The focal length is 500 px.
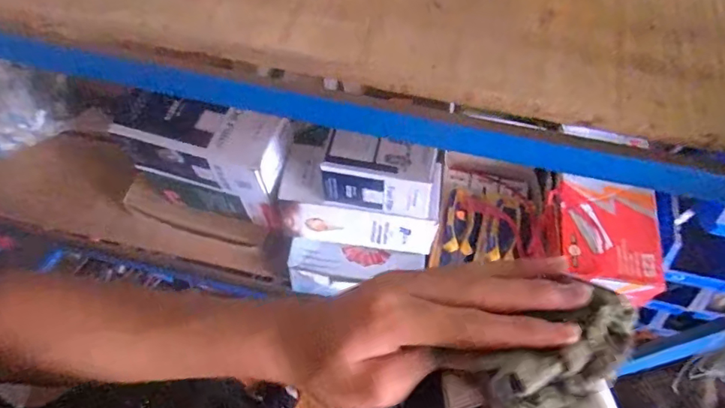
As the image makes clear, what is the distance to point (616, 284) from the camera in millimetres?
703

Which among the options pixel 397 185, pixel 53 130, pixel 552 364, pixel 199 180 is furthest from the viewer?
pixel 53 130

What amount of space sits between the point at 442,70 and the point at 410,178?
0.886ft

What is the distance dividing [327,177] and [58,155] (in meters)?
0.644

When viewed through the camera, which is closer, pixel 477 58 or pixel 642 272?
pixel 477 58

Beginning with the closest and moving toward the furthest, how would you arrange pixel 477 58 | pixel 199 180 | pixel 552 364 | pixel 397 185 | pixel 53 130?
1. pixel 552 364
2. pixel 477 58
3. pixel 397 185
4. pixel 199 180
5. pixel 53 130

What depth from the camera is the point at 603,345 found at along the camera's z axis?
0.252 metres

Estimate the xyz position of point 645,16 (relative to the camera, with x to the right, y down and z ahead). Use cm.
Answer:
(19.7, -13.1, 35.2)

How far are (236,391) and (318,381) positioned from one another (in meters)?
0.158

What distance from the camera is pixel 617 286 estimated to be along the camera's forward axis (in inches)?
27.55

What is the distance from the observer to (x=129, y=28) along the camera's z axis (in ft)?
1.131

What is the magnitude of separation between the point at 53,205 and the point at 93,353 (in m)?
0.714

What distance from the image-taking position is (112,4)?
0.352m

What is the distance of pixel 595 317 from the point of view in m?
0.257

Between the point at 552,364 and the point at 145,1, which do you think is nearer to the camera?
the point at 552,364

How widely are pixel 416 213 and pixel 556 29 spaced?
0.328 meters

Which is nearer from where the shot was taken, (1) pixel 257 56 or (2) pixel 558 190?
(1) pixel 257 56

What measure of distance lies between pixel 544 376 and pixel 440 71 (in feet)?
0.625

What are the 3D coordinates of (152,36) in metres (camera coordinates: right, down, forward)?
(-0.141, -0.113, 0.341)

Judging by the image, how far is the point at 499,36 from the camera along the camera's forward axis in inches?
13.47

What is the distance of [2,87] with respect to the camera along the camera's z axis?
2.714 feet

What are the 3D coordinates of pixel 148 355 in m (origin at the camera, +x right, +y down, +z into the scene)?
(-0.145, 0.103, 0.342)

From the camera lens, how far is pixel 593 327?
255 mm
